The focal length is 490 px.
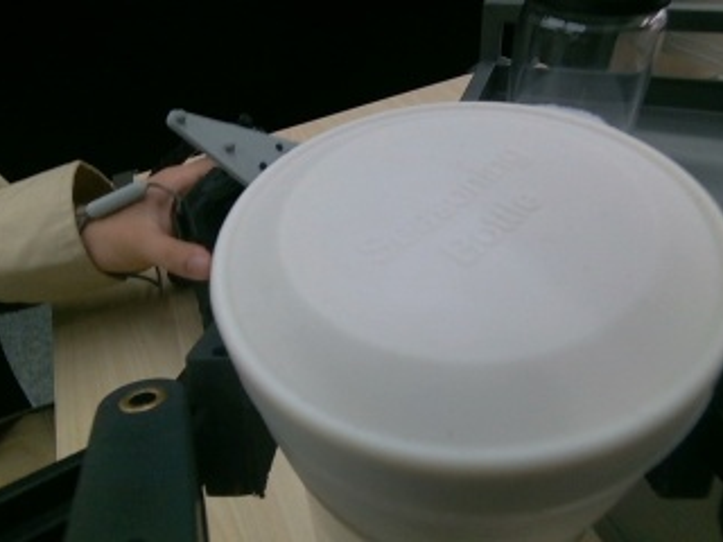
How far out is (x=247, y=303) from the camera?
0.069 meters

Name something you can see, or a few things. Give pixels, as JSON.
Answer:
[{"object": "white lid", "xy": [480, 272]}, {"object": "jar", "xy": [588, 53]}]

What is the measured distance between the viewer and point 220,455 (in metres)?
0.086

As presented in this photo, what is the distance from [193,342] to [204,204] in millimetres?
98

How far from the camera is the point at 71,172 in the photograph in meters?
0.279

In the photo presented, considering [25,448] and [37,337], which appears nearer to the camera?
[25,448]

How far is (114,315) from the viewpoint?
1.075 feet

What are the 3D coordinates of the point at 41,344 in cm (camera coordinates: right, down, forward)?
(-58.5, 13.5, 93.5)

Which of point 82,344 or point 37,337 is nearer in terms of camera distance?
point 82,344

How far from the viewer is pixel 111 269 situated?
280 mm

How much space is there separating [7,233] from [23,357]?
31.50 inches

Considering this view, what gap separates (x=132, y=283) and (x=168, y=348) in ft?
0.237

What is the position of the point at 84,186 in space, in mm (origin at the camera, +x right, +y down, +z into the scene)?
(-159, -49, 293)

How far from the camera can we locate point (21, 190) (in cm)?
27.5

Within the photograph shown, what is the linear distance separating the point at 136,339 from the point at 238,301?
27.3 centimetres

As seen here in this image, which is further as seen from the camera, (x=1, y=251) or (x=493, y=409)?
(x=1, y=251)

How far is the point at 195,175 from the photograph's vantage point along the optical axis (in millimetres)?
276

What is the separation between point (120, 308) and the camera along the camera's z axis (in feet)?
1.088
